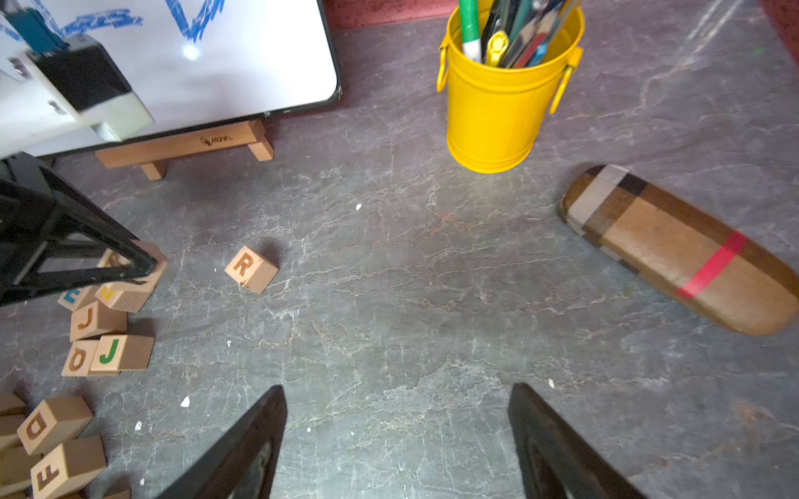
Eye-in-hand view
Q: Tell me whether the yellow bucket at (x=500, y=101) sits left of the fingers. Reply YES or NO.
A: NO.
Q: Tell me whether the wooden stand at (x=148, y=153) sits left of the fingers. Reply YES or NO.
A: YES.
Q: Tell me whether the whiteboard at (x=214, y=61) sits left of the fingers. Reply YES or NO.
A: YES.
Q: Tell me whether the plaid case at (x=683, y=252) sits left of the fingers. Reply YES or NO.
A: NO.
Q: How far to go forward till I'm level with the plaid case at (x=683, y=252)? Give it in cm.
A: About 12.3cm along the axis.
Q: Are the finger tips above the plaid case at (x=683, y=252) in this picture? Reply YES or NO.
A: NO.
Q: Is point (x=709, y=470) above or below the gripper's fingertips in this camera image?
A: Point (x=709, y=470) appears below the gripper's fingertips in the camera image.
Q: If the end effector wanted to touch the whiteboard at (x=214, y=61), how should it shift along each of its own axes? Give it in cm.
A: Move the gripper 18.0cm left, 11.5cm up and 25.9cm forward.
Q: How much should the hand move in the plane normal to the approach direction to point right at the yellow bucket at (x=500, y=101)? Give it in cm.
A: Move 8.0cm right and 8.3cm up.
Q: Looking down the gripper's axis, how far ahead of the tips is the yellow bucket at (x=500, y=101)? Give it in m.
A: The yellow bucket at (x=500, y=101): 0.179m.
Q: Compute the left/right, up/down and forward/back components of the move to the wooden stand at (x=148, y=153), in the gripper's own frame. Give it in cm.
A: Shift 28.1cm left, 3.2cm up and 26.1cm forward.
